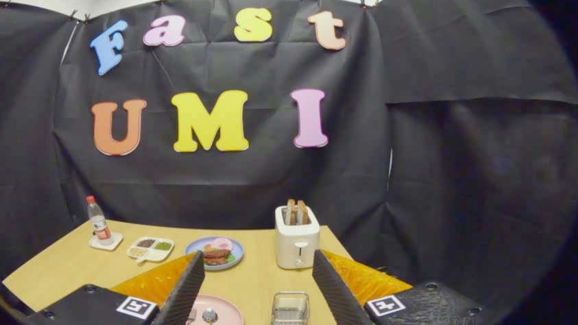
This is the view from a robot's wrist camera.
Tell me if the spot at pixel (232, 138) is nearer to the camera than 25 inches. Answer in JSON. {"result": false}
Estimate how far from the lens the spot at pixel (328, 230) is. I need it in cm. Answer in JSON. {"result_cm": 86.8}
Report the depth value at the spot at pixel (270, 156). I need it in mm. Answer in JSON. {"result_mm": 945}
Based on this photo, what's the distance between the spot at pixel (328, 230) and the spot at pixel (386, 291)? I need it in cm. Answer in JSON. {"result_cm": 82.9}
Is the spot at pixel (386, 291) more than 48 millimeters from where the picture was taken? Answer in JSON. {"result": true}
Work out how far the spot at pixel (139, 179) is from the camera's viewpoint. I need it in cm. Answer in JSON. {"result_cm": 84.1}
